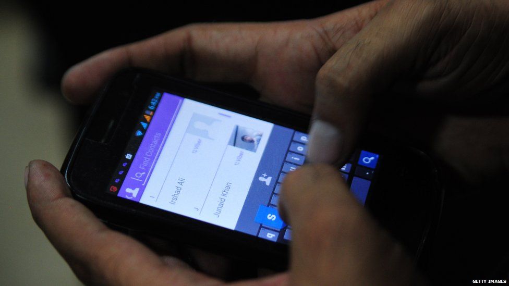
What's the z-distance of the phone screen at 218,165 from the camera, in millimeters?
That's 224 mm.
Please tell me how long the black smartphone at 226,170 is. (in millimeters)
117 mm end to end.
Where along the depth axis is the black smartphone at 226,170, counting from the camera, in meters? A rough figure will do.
The camera is 0.22 m from the black smartphone at 226,170.
